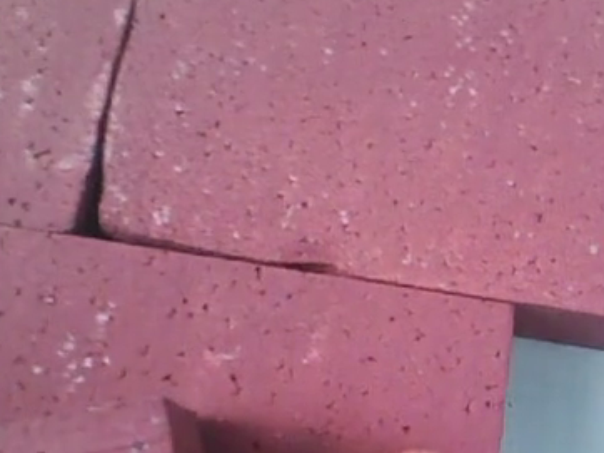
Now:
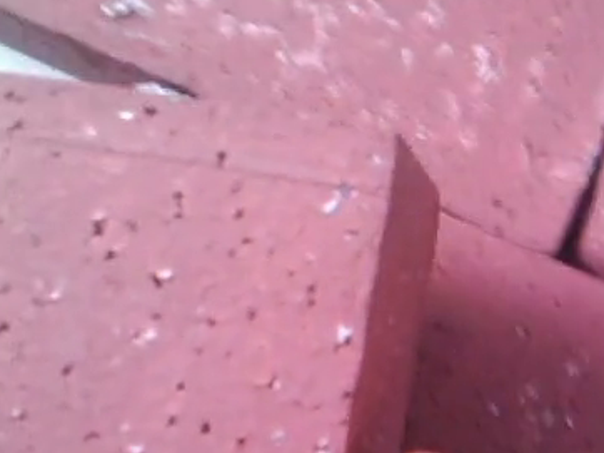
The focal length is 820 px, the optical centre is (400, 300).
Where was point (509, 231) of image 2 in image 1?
[27, 221]
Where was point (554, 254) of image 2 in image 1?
[70, 231]
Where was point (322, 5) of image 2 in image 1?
out of view
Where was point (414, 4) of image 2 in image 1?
out of view
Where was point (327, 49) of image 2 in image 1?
out of view
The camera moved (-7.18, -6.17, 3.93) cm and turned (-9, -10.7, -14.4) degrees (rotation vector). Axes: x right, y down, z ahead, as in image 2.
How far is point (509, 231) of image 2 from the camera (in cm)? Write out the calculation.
Match in image 1: (27, 221)
Lens distortion: small
Without the rotation = (27, 221) rotated by (9, 10.7, 14.4) degrees = (234, 28)
Disparity in x = 234 − 509 = -275 px
Pixels from centre = 234 − 400 = -166 px
Depth = (focal length × move right − pixels from centre × move ahead) ÷ disparity = (820 × (-7.18) − (-166) × 3.93) ÷ (-275) = (-5887.6 − (-652.38)) ÷ (-275) = -5235.22 ÷ (-275) = 19.0 cm
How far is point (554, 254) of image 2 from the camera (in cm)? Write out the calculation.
Match in image 1: (70, 231)
Lens distortion: small
Without the rotation = (70, 231) rotated by (9, 10.7, 14.4) degrees = (271, 46)
Disparity in x = 271 − 554 = -283 px
Pixels from centre = 271 − 400 = -129 px
Depth = (focal length × move right − pixels from centre × move ahead) ÷ disparity = (820 × (-7.18) − (-129) × 3.93) ÷ (-283) = (-5887.6 − (-506.97)) ÷ (-283) = -5380.63 ÷ (-283) = 19.0 cm
